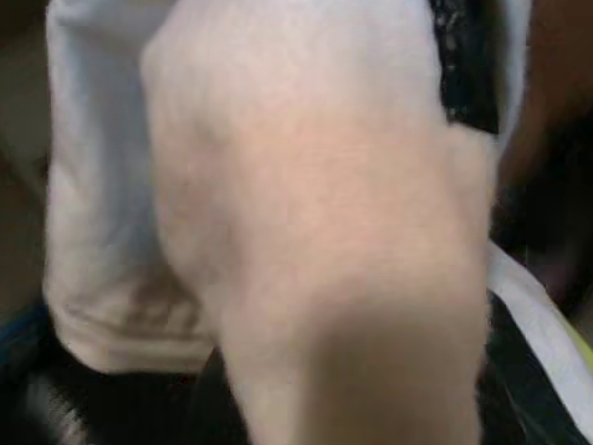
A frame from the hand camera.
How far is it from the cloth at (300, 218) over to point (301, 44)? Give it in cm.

Somewhere around 1.9 cm.

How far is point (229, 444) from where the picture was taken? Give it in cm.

Close to 6.1 cm.

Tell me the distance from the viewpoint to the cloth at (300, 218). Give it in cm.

Close to 5.5 cm.

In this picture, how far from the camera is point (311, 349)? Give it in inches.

Roughly 2.2 in from the viewpoint.

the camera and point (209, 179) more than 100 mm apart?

no

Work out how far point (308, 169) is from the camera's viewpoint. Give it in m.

I'd say 0.055 m.

